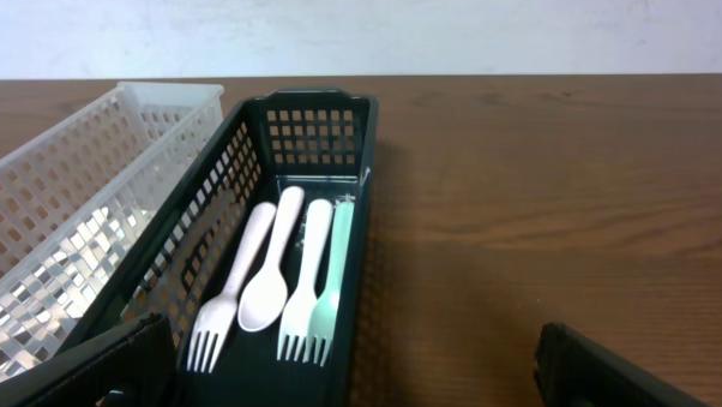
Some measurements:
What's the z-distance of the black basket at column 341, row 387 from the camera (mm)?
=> 149 millimetres.
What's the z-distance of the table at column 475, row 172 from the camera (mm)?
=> 395 millimetres.
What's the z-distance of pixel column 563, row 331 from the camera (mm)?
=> 86 millimetres.
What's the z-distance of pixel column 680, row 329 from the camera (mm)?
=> 255 millimetres.
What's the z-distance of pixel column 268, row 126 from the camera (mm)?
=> 367 millimetres.
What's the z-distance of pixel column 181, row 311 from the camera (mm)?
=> 248 millimetres.
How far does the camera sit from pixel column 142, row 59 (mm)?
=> 619 millimetres.
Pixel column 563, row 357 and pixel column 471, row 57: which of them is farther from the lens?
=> Pixel column 471, row 57.
